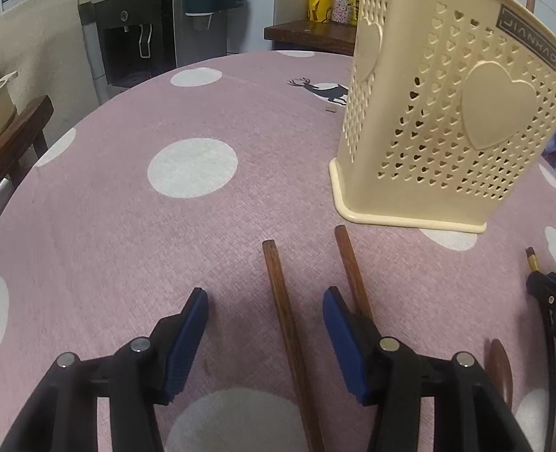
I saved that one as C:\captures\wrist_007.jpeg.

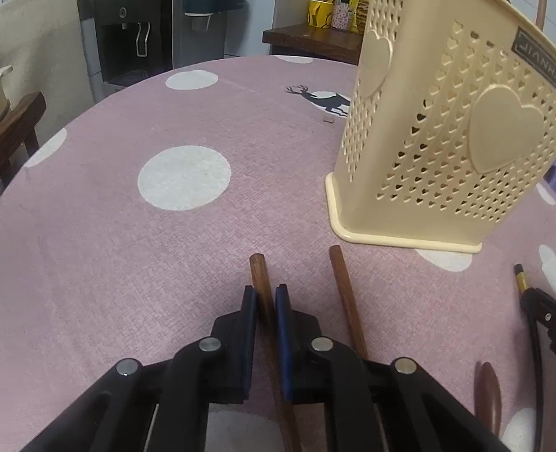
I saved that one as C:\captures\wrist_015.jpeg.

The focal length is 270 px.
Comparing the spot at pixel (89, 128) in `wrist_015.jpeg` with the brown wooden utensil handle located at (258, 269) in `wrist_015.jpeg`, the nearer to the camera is the brown wooden utensil handle located at (258, 269) in `wrist_015.jpeg`.
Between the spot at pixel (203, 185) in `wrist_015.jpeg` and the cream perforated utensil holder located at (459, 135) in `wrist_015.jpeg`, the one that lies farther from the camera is the spot at pixel (203, 185) in `wrist_015.jpeg`.
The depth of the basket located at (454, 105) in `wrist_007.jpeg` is 0.097 m.
